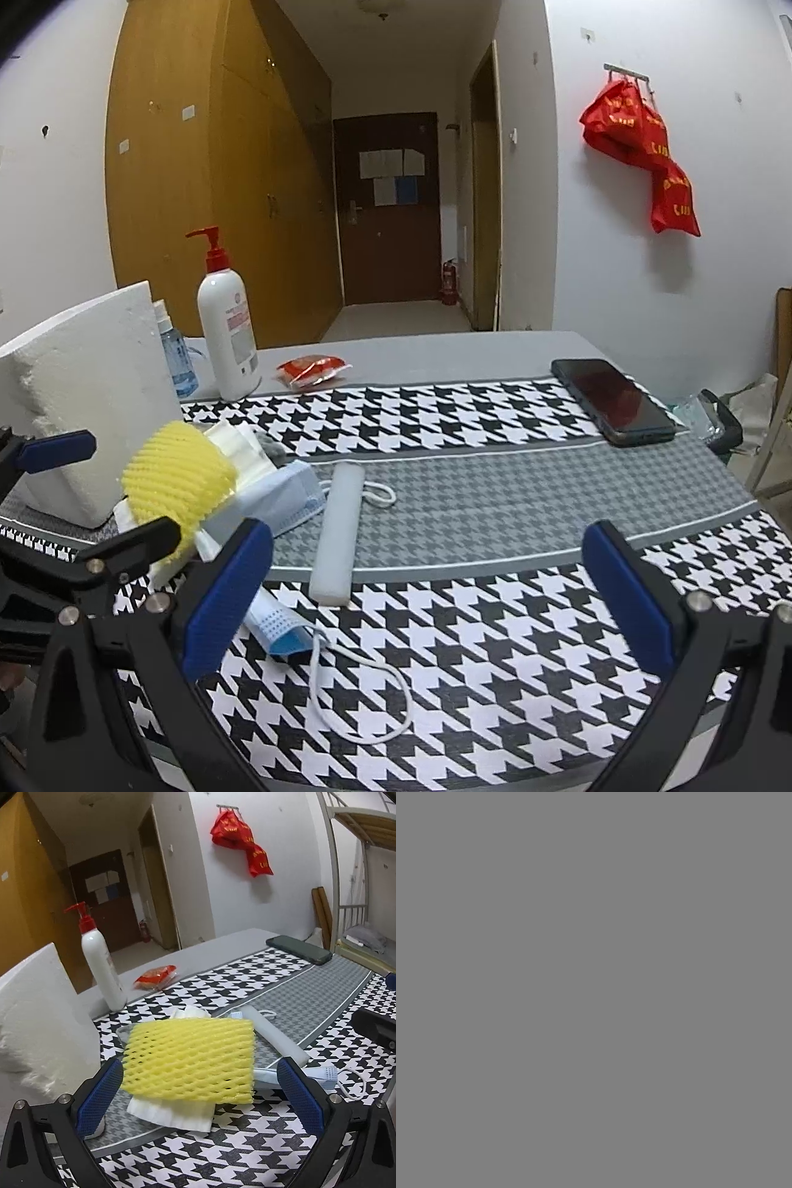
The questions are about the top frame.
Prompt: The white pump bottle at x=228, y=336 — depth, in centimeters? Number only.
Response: 38

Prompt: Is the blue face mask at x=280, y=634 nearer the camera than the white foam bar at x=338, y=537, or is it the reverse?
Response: blue face mask

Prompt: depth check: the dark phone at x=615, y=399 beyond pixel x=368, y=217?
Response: no

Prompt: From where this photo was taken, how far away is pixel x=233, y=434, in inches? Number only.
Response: 10

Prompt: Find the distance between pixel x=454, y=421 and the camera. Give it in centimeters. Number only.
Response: 33

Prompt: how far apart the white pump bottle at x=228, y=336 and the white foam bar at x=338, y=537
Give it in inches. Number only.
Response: 11

